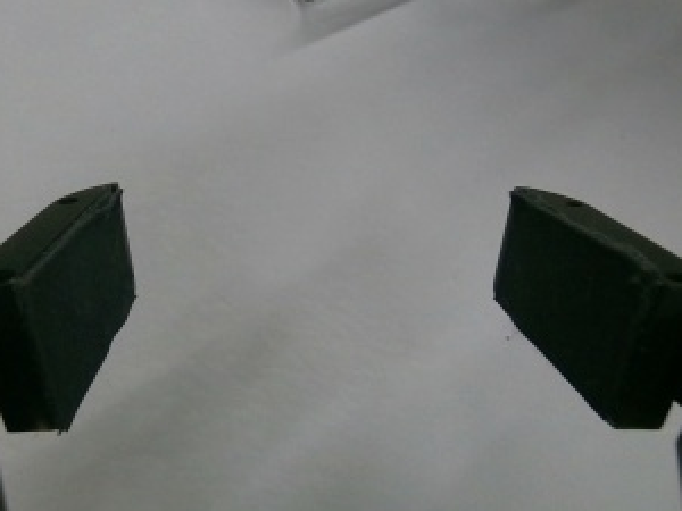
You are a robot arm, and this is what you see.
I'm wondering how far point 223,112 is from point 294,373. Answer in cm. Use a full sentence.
Point 294,373 and point 223,112 are 9.9 cm apart.
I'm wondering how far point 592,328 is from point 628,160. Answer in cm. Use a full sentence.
Point 628,160 and point 592,328 are 14.3 cm apart.
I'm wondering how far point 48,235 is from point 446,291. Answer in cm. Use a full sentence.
Point 446,291 and point 48,235 are 11.9 cm apart.
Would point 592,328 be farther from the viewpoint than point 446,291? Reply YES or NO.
NO
